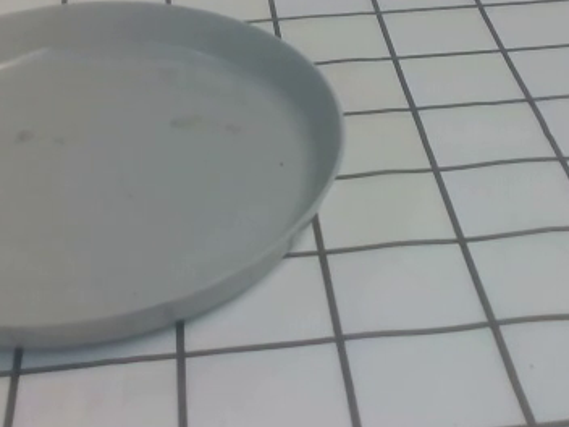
What is the direct line distance between the grey plate at [83, 167] and the spot at pixel [249, 181]?
roughly 6.4 cm

Which of these two is further from the camera: the spot at pixel [537, 295], the spot at pixel [115, 89]?
the spot at pixel [115, 89]

Give me the range from the camera to the grey plate at [83, 167].
roughly 37.6 cm

What depth does the camera see the spot at pixel [173, 135] at?
roughly 39.0 cm

